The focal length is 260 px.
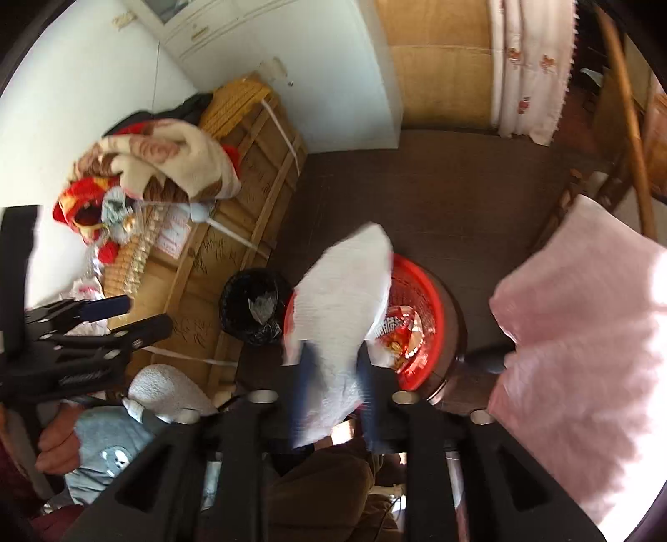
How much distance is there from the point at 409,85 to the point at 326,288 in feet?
4.73

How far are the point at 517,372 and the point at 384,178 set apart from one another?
1.05 metres

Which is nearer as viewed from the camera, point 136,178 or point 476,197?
point 136,178

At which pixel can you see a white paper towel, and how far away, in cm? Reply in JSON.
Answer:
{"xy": [345, 300], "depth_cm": 11.9}

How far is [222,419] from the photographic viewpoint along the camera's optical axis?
2.74 inches

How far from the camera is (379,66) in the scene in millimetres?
710

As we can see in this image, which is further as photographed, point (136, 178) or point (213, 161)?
point (213, 161)

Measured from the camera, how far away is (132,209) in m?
0.48

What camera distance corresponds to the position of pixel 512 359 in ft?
0.62

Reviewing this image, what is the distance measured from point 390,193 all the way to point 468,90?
2.610ft

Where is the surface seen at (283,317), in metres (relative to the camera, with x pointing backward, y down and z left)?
(-0.757, 0.102, 0.156)

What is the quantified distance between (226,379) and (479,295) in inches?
39.03

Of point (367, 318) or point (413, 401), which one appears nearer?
point (413, 401)

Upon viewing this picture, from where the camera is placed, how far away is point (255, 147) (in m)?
0.86

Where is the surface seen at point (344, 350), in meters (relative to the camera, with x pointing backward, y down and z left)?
(-0.109, 0.029, -0.004)

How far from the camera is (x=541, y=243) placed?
691 mm

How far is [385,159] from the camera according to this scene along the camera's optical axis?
1111mm

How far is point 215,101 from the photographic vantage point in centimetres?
69.8
